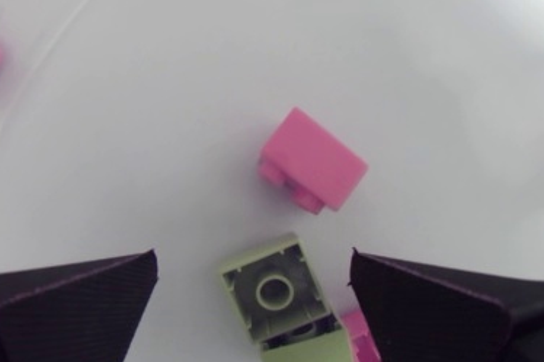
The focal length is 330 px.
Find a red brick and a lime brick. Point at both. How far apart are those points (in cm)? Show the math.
Red brick: at (313, 157), depth ≈ 10.3 cm
Lime brick: at (278, 307), depth ≈ 11.1 cm
Gap across the image ≈ 5.4 cm
Depth gap = 11.1 − 10.3 = 0.8 cm
Total distance = √(gap across the image² + depth gap²) = √(5.4² + 0.8²) = 5.5 cm
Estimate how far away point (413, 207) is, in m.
0.133
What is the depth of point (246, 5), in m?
0.135
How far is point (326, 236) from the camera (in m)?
0.132
